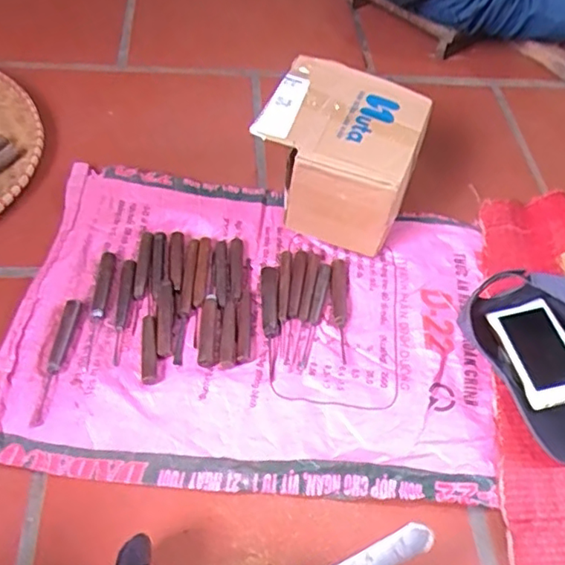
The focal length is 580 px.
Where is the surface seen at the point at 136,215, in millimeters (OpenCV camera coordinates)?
(-220, -100, 877)

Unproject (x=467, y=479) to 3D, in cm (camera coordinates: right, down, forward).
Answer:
(22.6, 23.9, 71.0)

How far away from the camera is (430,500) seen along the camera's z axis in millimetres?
691

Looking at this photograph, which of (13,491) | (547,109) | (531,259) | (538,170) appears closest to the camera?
(13,491)

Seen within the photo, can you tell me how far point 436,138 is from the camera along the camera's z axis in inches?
41.03

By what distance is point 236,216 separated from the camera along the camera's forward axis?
36.14 inches

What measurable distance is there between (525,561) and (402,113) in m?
0.608

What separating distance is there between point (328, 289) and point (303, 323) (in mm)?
70

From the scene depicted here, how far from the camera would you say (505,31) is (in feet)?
3.804

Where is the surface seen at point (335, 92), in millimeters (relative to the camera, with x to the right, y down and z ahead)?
(79, -283, 870)

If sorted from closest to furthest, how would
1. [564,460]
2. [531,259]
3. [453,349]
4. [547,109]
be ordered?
[564,460], [453,349], [531,259], [547,109]

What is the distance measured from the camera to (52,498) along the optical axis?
0.656m

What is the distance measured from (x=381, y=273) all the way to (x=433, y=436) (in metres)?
0.257

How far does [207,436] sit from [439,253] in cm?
45.9

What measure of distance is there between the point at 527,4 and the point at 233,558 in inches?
42.64

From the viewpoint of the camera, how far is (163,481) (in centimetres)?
68.0

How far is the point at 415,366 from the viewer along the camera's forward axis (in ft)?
2.625

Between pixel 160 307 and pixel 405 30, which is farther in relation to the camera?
pixel 405 30

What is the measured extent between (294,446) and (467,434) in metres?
0.225

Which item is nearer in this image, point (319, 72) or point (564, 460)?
point (564, 460)

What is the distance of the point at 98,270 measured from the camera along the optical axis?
827mm

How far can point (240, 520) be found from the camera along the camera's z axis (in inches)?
26.13

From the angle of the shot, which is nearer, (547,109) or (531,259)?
(531,259)
